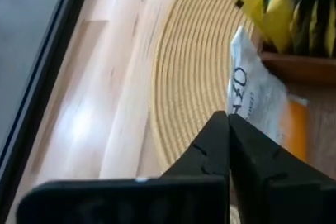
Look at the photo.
Operator: Is the table planks near [118, 83] rightward of where the gripper currently is? Answer yes or no.
Robot: no
Operator: Would moving the gripper 11 centimeters in its pointing direction leave it still before the table planks near [118, 83]? Answer yes or no.
Robot: yes
